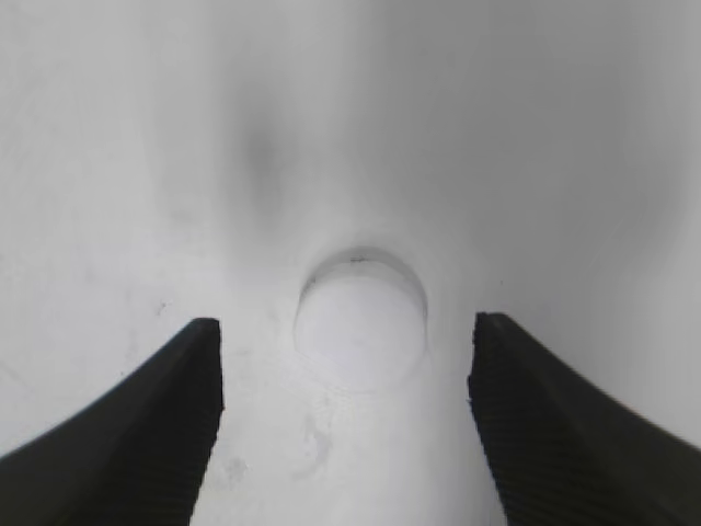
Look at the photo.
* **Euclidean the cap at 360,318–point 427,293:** 2.1 centimetres.
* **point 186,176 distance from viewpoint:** 15.1 centimetres.
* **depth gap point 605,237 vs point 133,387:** 5.7 centimetres.
